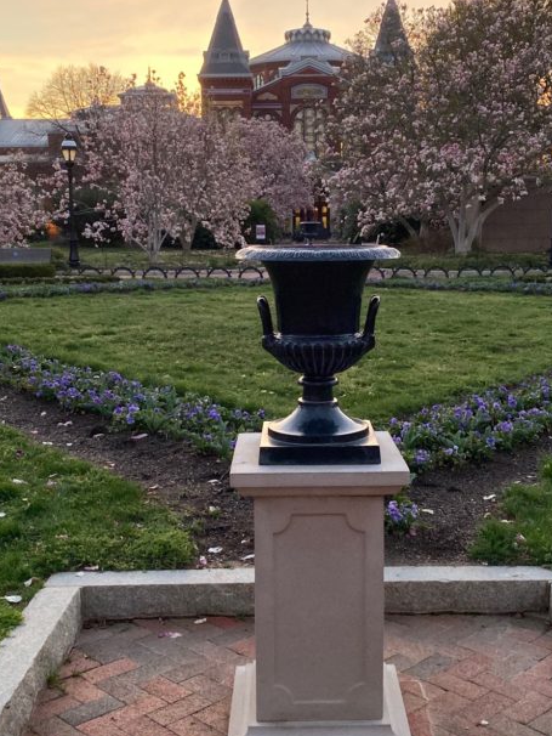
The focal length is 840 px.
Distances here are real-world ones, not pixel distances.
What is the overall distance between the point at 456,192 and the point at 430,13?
586 cm

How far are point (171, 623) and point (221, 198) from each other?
24657 mm

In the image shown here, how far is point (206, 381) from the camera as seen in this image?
8.20 meters

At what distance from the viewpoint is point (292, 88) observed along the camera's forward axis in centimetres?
5871

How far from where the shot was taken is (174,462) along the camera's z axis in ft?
19.2

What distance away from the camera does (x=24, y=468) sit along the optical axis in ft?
18.8

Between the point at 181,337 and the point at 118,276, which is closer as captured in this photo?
the point at 181,337

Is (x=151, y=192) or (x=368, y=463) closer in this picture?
(x=368, y=463)

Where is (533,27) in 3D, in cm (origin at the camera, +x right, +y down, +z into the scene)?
(792, -1049, 2543)

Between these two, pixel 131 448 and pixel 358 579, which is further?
pixel 131 448

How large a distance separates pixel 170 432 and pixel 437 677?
329 centimetres

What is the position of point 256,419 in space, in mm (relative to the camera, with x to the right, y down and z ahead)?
(-150, 402, 6630)

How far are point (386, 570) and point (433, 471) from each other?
5.26 ft

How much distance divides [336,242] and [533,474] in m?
3.22

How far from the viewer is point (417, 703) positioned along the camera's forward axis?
10.6 ft

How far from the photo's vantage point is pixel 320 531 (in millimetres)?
2895

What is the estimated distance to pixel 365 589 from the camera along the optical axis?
293 cm

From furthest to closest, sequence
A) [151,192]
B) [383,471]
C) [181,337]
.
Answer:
[151,192]
[181,337]
[383,471]

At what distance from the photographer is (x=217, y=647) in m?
3.68

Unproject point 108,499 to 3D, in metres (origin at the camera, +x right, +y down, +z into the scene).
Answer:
(-1.01, 0.79, 5.13)

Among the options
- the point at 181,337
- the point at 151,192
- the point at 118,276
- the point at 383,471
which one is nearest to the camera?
the point at 383,471

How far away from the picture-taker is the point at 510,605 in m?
3.97

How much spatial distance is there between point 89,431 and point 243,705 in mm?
3833
